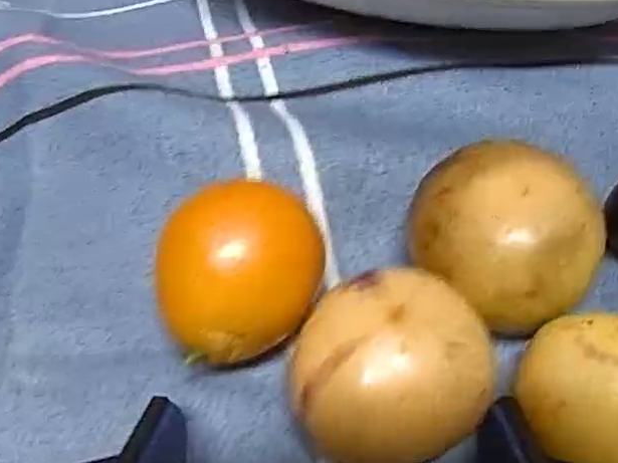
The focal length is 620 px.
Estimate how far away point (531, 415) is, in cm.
10.6
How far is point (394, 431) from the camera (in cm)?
10.3
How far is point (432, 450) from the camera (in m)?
0.106
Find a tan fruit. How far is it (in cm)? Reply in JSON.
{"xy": [391, 373], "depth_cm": 10.4}
